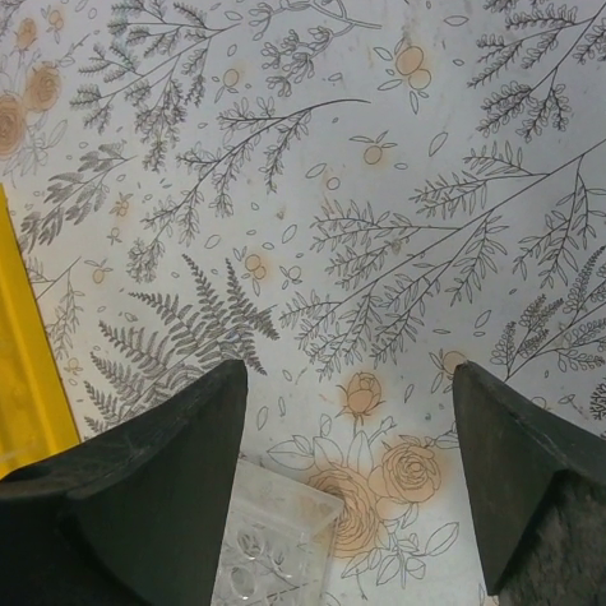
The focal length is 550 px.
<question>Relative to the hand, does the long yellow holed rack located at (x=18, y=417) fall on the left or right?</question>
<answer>left</answer>
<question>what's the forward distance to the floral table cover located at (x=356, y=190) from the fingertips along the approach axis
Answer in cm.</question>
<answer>about 11.7 cm</answer>
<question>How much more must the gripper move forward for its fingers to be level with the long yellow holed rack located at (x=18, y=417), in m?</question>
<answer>about 0.075 m</answer>
